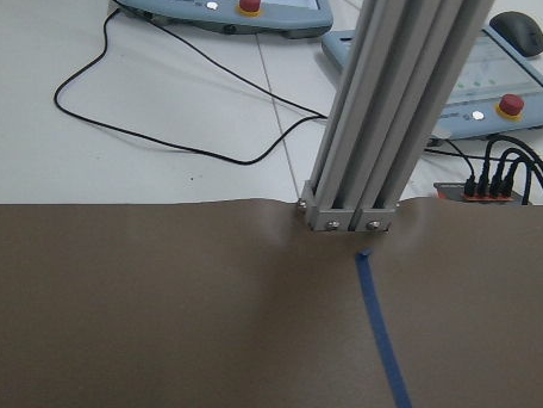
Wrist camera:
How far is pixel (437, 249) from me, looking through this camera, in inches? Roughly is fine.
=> Pixel (437, 249) sits 17 inches from the camera.
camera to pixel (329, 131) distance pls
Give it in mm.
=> The camera sees pixel (329, 131) at a depth of 360 millimeters.
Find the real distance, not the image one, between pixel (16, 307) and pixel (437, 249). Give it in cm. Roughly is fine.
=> Pixel (16, 307) and pixel (437, 249) sit about 29 centimeters from each other.
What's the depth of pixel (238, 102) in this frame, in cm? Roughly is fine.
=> The z-distance from the camera to pixel (238, 102) is 67 centimeters.
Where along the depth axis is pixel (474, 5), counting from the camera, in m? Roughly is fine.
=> From the lens, pixel (474, 5) is about 0.29 meters away.
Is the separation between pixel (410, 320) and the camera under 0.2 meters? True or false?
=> false
